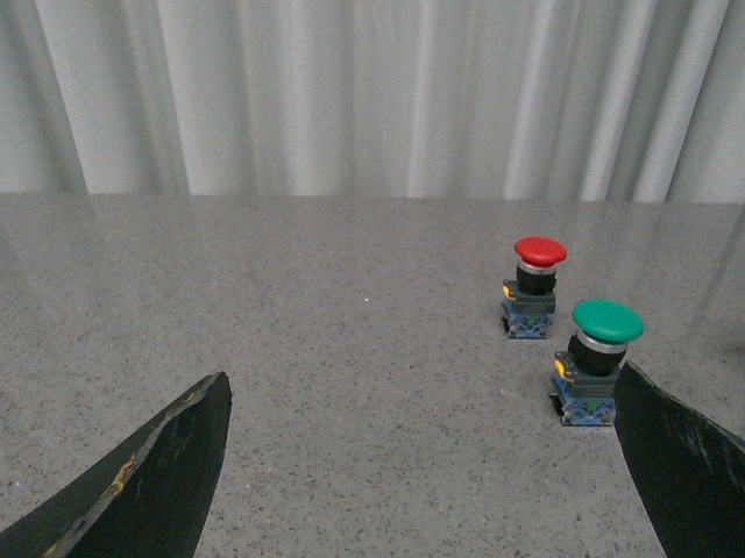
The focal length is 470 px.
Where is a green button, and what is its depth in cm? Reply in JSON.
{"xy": [607, 320], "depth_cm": 26.2}
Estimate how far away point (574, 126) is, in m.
0.646
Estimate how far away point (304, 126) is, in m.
0.628
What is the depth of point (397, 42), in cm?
59.0
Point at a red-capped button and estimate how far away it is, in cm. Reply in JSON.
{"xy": [539, 250], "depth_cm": 34.2}
